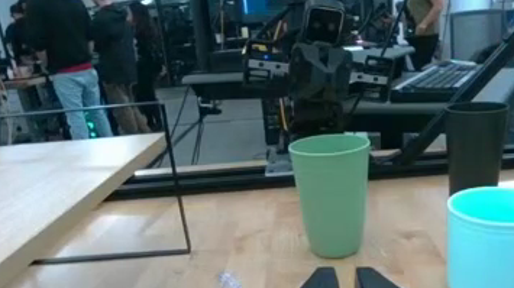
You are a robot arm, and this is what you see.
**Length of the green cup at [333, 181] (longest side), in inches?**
5.4 in.

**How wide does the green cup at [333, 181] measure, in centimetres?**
6.9 cm.

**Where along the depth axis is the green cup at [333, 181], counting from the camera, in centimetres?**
47.4 cm.

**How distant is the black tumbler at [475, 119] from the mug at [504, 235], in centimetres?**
24.8 cm.

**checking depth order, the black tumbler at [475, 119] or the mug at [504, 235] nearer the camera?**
The mug.

